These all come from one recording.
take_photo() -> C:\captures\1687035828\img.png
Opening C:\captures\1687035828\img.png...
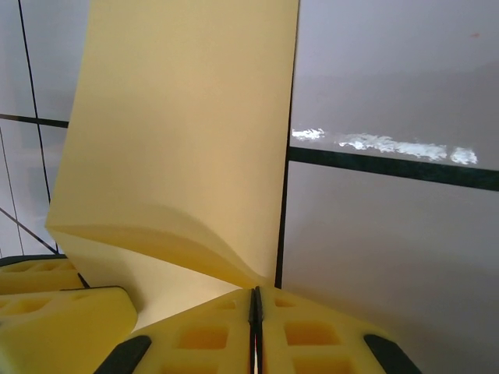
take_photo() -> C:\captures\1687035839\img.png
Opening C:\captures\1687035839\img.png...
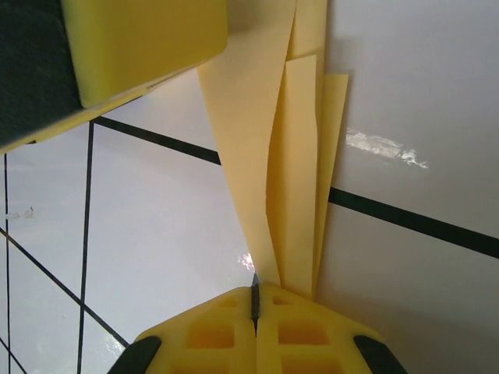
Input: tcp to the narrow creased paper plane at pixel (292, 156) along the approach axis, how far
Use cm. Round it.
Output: The narrow creased paper plane at pixel (292, 156): 1 centimetre.
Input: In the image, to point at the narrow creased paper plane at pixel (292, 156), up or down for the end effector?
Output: The answer is up.
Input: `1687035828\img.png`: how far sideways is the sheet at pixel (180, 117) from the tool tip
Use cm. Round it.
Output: For the sheet at pixel (180, 117): 3 centimetres left.
